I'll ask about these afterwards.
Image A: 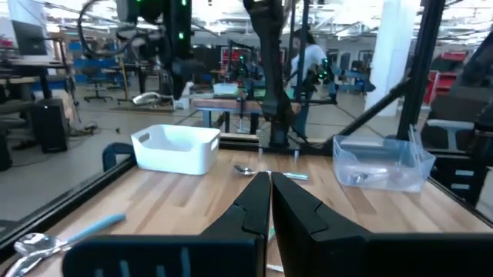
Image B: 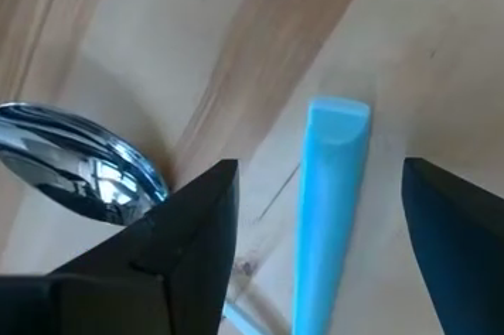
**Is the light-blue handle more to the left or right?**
Right

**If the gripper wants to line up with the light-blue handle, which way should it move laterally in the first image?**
Left

